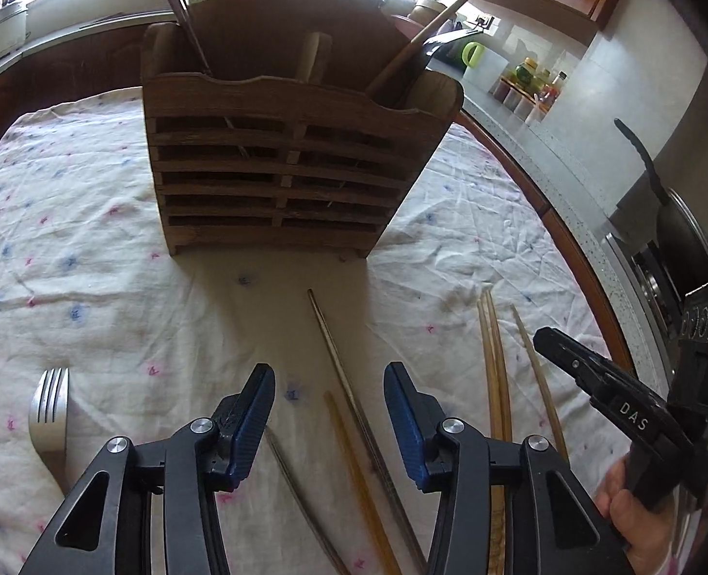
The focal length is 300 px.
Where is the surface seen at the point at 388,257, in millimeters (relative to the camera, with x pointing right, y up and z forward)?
(27, 23, 228)

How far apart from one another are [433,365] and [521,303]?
0.461 ft

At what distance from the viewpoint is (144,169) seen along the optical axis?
0.627ft

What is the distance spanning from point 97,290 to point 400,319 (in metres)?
0.198

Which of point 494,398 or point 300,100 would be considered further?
point 494,398

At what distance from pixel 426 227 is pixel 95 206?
283 millimetres

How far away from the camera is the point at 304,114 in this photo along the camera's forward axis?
114mm

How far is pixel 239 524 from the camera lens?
100 millimetres

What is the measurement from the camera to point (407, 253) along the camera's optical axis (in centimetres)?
23.8

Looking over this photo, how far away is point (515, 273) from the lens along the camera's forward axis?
0.287m

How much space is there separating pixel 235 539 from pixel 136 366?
0.101 meters

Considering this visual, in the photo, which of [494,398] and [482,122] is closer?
[494,398]

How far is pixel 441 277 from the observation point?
23.8 centimetres

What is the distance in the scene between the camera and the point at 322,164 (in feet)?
0.467

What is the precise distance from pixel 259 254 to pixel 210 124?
0.313ft

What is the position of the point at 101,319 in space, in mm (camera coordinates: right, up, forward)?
(-142, -18, 124)

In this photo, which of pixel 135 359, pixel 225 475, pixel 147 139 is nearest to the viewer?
pixel 225 475

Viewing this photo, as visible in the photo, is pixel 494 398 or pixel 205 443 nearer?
pixel 205 443

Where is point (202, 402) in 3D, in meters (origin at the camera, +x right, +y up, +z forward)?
(-0.074, -0.057, 0.127)

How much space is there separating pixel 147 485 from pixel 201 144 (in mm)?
135

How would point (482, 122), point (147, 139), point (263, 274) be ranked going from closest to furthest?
point (147, 139), point (263, 274), point (482, 122)

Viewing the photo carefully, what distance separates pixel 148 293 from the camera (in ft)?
0.473

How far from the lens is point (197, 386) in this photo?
0.130 meters
